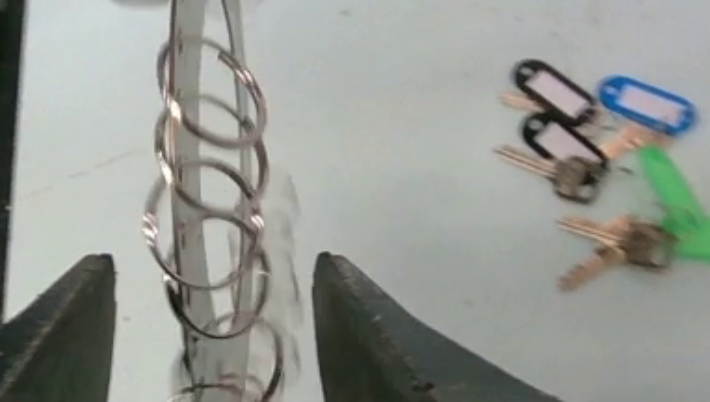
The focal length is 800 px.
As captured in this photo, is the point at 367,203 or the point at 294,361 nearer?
the point at 294,361

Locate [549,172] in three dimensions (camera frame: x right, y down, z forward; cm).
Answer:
(9.7, -1.5, 43.2)

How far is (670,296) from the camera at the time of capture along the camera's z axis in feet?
1.347

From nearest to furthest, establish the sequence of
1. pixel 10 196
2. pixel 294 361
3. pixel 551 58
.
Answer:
pixel 294 361 → pixel 10 196 → pixel 551 58

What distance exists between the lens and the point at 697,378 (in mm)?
396

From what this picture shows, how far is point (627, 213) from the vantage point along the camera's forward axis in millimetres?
425

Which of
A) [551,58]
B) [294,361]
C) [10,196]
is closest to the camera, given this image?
[294,361]

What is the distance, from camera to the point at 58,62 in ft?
1.499

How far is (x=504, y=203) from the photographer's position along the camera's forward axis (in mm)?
427

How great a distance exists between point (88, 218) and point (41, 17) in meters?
0.142

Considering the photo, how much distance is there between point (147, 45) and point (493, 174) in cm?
21.0

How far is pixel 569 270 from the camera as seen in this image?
41.4 centimetres

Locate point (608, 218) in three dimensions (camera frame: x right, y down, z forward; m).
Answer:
(0.123, 0.008, 0.424)

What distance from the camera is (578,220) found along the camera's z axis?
0.423 m

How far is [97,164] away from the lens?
16.99 inches

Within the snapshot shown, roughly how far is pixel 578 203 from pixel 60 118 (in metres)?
0.285

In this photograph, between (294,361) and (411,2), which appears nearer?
(294,361)

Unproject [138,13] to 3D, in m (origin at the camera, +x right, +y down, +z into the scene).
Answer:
(-0.132, -0.114, 0.470)

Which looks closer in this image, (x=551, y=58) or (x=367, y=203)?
(x=367, y=203)

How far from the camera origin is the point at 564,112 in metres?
0.443

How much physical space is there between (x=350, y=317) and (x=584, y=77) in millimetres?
372

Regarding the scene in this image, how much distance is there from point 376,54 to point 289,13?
5.9cm

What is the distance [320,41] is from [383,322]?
37.1cm
